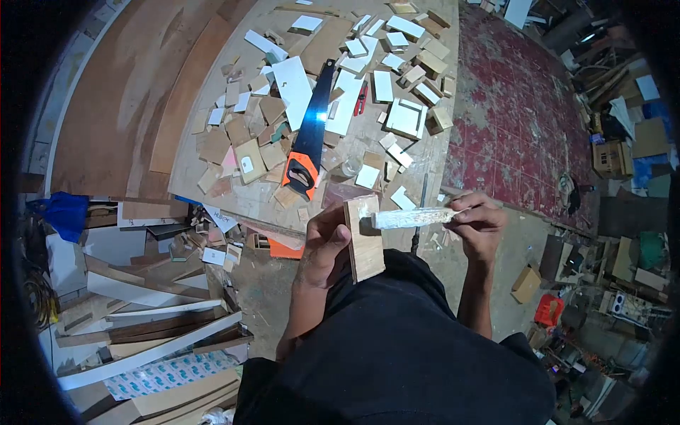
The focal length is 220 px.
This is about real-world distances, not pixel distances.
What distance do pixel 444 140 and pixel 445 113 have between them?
0.357 ft

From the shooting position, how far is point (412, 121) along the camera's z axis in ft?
2.44

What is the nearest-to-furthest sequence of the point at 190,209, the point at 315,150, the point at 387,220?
the point at 387,220, the point at 315,150, the point at 190,209

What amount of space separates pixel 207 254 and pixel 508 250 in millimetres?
2517

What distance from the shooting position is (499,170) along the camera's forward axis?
4.681 ft

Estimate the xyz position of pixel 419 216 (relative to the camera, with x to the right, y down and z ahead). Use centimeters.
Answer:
(7.8, -0.4, 24.4)

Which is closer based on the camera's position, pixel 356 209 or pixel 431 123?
pixel 356 209

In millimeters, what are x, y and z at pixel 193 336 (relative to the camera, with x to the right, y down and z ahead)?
(-1136, 839, 1082)

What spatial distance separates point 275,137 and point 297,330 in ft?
2.14

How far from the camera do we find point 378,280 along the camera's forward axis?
396 millimetres

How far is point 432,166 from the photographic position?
0.78 meters

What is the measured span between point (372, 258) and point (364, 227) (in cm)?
4.0

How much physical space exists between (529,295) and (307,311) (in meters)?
2.35

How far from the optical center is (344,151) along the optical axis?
0.75m

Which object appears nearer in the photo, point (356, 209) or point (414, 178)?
point (356, 209)

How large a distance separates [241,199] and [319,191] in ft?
0.99

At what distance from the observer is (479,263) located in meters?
0.30

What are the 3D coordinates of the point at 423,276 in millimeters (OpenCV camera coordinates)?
(152, 120, 437)

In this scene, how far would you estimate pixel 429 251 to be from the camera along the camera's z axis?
5.067 feet

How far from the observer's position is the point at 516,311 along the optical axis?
5.339 ft

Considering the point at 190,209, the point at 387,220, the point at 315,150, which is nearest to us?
the point at 387,220

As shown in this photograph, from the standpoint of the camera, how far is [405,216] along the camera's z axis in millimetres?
239
